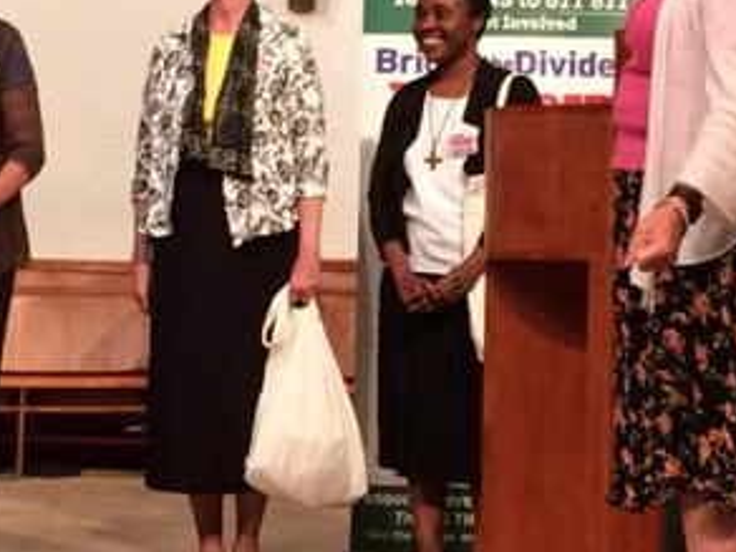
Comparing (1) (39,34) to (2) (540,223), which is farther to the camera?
(1) (39,34)

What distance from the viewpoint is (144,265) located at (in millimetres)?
5244

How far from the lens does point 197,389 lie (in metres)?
5.11

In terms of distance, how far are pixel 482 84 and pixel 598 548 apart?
171cm

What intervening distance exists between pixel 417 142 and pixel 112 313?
3820 mm

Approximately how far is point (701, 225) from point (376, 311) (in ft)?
8.95

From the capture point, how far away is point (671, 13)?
3317 mm

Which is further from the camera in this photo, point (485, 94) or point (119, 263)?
point (119, 263)

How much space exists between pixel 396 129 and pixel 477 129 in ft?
0.73

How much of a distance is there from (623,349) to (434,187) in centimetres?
189

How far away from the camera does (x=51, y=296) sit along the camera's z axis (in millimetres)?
8936

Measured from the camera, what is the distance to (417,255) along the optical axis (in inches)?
209

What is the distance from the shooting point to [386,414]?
5.37m

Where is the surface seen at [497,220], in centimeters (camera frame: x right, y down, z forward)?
(23, -10, 412)

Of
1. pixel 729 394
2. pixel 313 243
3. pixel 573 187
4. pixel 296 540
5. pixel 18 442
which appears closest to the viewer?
pixel 729 394

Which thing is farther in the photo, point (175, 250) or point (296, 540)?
point (296, 540)

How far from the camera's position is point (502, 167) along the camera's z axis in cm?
412

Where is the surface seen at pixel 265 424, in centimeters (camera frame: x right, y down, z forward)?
(-22, 32, 485)

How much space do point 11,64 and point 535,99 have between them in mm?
1202

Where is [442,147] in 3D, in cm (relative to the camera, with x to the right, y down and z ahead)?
(17, -30, 529)

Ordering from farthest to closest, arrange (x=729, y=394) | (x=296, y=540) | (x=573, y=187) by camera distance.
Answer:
(x=296, y=540)
(x=573, y=187)
(x=729, y=394)

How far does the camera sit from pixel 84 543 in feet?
21.4

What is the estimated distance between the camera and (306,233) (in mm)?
5086
